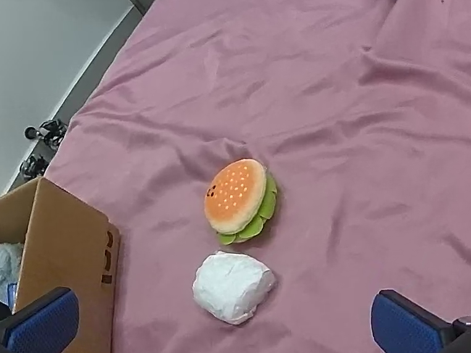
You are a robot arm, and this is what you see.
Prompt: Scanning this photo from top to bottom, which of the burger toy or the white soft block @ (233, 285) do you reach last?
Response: the white soft block

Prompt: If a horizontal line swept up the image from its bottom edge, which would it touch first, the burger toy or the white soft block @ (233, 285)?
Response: the white soft block

